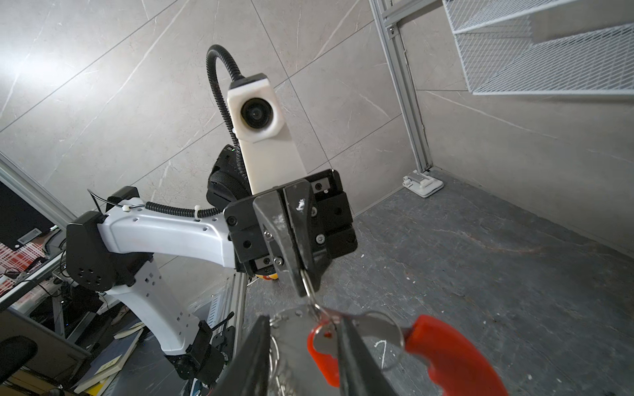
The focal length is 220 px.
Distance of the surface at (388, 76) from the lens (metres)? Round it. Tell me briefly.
About 0.65 metres.
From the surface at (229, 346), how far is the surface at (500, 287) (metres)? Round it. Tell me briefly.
They're about 0.60 metres apart.
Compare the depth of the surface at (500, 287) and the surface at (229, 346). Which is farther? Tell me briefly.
The surface at (229, 346) is further.
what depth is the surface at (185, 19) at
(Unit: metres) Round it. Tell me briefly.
0.53 metres, roughly.
